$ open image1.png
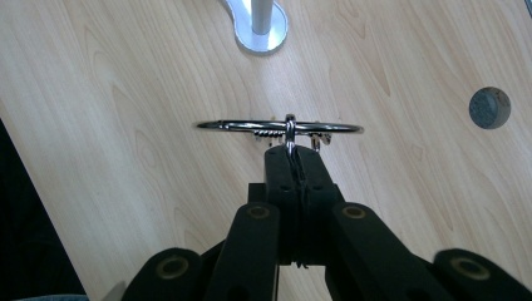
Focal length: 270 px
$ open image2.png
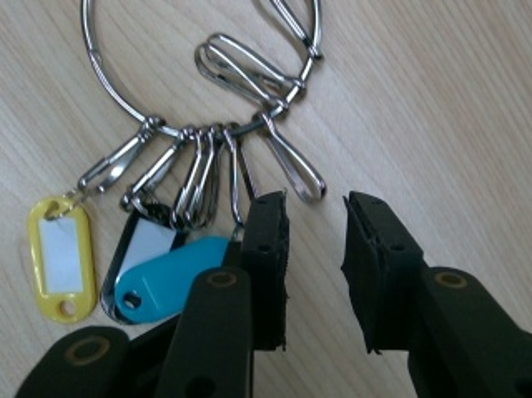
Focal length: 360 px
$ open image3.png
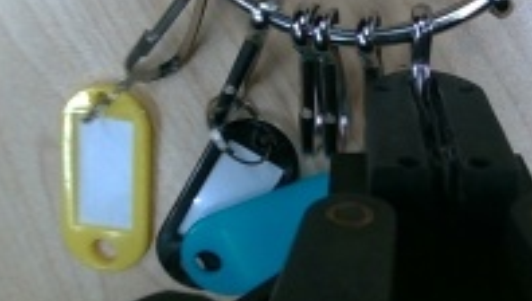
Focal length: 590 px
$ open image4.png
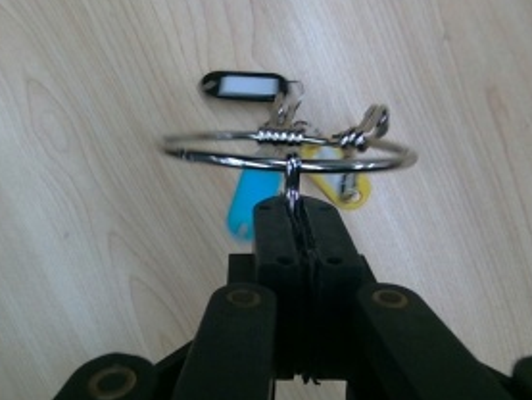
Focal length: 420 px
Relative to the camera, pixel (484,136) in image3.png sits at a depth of 82 mm.
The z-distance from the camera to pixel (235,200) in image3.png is 142 mm.
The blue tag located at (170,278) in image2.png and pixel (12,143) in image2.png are 75 mm apart.
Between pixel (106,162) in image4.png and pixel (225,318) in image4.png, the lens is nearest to pixel (225,318) in image4.png.
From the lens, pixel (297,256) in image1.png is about 82 mm away.
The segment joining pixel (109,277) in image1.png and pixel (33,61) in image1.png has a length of 255 mm.
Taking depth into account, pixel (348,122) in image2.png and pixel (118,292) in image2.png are 104 mm apart.
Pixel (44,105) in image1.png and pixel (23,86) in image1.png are 31 mm apart.
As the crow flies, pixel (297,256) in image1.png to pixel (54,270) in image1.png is 393 mm.
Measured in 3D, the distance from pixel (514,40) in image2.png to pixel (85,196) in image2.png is 170 mm.
